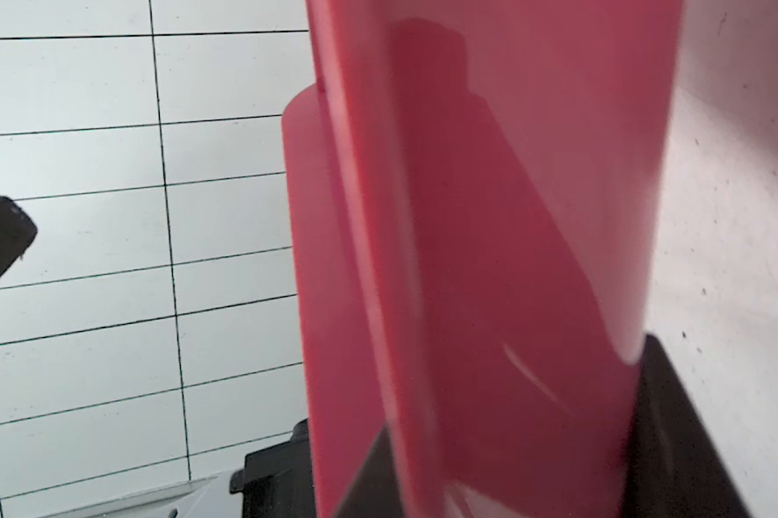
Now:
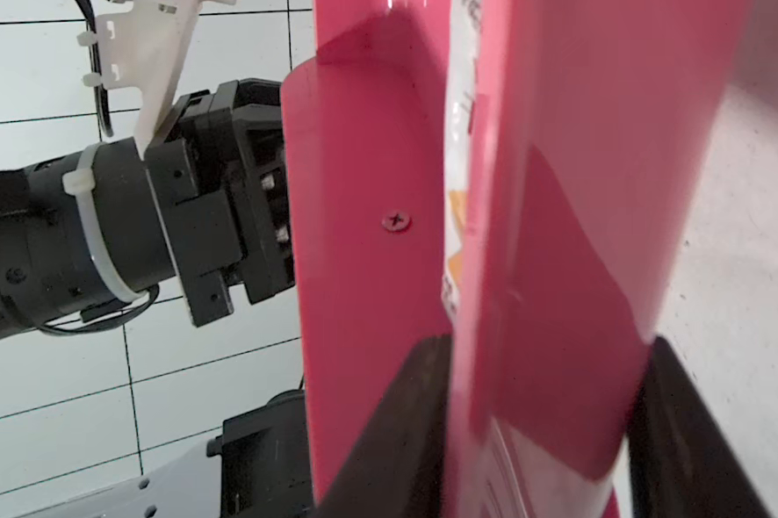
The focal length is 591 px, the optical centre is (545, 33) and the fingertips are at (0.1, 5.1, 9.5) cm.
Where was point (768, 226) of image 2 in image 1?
out of view
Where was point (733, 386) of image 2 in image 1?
[751, 458]
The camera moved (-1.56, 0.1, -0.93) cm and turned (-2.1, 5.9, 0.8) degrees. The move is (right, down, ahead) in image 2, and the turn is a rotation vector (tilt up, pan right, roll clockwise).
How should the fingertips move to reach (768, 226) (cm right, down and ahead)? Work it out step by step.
Same point in image 1: out of view, so can't triangulate
Estimated depth ≈ 15.6 cm
Right of the camera ≈ 5.9 cm
Down from the camera ≈ 4.7 cm
Offset = (right, down, depth) - fingertips = (5.9, 4.7, 15.6) - (0.1, 5.1, 9.5) = (5.8, -0.4, 6.1) cm
If I closed now, would that point be between the fingertips? no
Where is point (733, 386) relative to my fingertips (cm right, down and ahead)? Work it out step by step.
Same point in image 1: (751, 458)
Lens distortion: small
Without the rotation = (751, 458) rotated by (2.1, -5.9, -0.8) degrees = (686, 412)
Shift in x = 686 - 733 = -47 px
Pixels from centre = 686 - 545 = 141 px
Depth = (focal length · move right - pixels from centre · move ahead) / shift = (591 · (-1.56) - 141 · (-0.93)) / (-47) = (-921.96 - (-131.13)) / (-47) = -790.83 / (-47) = 16.8 cm
Right of the camera ≈ 5.3 cm
Down from the camera ≈ 9.4 cm
Offset = (right, down, depth) - fingertips = (5.3, 9.4, 16.8) - (0.1, 5.1, 9.5) = (5.2, 4.3, 7.3) cm
If I closed now, would that point be between the fingertips? no
